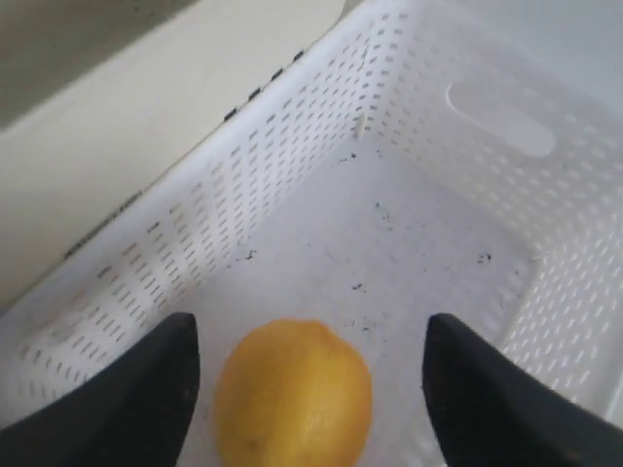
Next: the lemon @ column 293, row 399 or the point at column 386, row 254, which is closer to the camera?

The closer one is the lemon @ column 293, row 399.

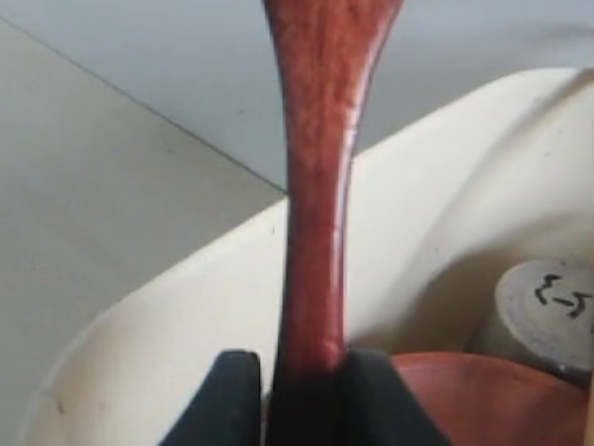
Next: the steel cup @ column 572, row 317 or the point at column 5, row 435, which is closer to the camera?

The closer one is the steel cup @ column 572, row 317.

